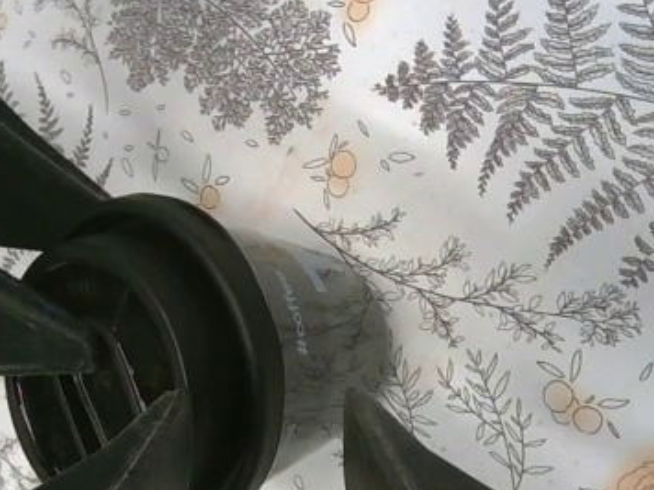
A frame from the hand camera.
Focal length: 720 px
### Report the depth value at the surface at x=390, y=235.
Depth: 24.9 cm.

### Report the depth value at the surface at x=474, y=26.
Depth: 23.7 cm.

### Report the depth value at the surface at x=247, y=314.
Depth: 15.8 cm.

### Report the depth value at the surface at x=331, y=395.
Depth: 25.8 cm.

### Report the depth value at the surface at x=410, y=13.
Depth: 24.8 cm.

